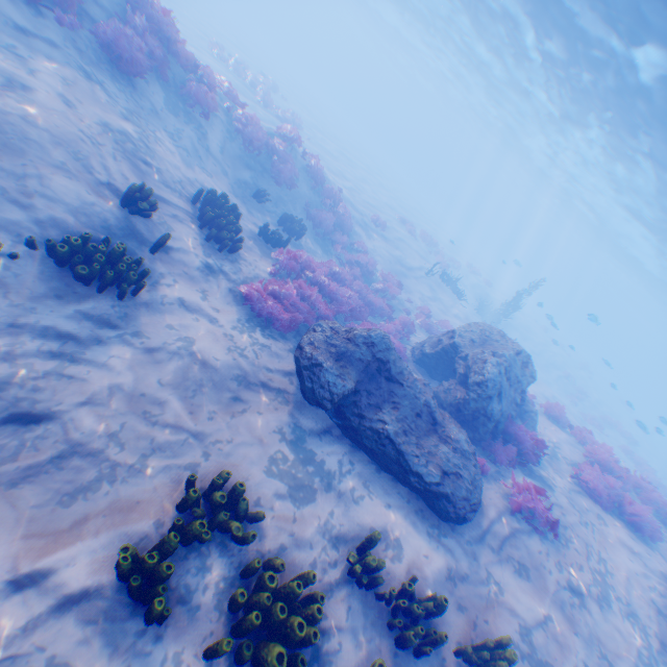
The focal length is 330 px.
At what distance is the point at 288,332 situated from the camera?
29.5ft

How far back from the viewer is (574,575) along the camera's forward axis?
7195 mm

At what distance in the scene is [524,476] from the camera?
9.19 meters

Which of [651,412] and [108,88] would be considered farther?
[651,412]

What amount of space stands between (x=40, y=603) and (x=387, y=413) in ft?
18.2

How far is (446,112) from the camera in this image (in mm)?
67000

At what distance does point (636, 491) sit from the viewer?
13.2m

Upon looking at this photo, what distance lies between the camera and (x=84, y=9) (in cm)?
847

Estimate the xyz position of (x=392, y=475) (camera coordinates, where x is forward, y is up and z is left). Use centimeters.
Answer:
(701, -299, -124)

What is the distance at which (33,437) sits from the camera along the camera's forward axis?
13.9 ft

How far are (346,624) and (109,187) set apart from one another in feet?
29.3

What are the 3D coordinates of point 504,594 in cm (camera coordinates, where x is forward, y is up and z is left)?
(625, -489, -321)

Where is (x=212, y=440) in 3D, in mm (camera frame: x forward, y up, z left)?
(5504, -1763, 2004)

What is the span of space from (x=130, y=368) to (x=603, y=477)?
14072 millimetres

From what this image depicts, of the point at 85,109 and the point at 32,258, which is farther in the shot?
the point at 85,109

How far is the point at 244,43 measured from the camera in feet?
127

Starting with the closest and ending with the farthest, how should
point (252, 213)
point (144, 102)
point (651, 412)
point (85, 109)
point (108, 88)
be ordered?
point (85, 109), point (108, 88), point (144, 102), point (252, 213), point (651, 412)

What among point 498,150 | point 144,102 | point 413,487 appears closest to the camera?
point 413,487

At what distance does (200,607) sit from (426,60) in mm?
58881

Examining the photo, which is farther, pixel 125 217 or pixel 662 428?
pixel 662 428

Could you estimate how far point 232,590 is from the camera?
14.2ft

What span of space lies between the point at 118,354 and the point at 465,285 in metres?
31.6

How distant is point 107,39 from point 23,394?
957 cm
